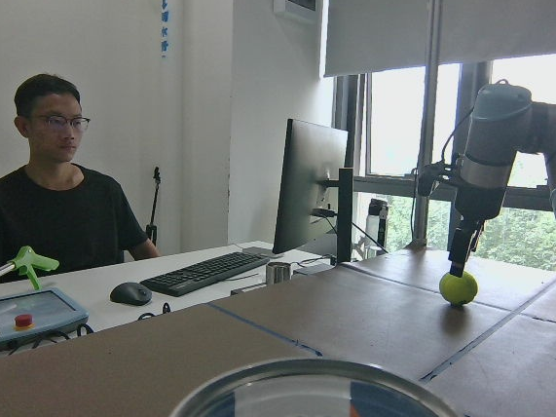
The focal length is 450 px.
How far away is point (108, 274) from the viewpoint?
51.86 inches

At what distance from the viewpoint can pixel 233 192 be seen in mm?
2488

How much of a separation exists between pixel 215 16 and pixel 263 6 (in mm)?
276

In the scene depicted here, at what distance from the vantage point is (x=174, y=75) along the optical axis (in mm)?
2561

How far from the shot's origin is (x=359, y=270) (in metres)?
1.08

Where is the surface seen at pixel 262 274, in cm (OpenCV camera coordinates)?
(-4.7, 19.9, 136.7)

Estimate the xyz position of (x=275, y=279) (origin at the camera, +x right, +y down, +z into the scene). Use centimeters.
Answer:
(-0.7, 15.8, 101.3)

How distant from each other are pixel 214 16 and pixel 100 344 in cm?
215.6

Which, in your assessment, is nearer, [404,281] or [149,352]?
[149,352]

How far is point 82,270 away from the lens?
1466 millimetres

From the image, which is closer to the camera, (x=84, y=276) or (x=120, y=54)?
(x=84, y=276)

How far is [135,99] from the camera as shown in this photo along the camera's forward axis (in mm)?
2750

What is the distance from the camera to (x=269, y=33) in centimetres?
253.9

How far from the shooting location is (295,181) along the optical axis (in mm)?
1088

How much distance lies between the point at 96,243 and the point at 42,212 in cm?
19.4

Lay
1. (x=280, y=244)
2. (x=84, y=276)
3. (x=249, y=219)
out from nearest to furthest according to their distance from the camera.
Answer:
(x=280, y=244) < (x=84, y=276) < (x=249, y=219)

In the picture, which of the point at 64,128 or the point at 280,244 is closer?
the point at 280,244

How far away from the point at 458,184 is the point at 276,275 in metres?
0.44

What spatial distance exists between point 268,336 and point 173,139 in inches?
83.89

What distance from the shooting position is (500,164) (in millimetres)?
696

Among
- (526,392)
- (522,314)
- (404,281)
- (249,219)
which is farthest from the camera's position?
(249,219)

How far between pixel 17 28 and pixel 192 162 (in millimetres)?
1091

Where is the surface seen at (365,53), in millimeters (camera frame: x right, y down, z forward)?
(512, -908, 2650)
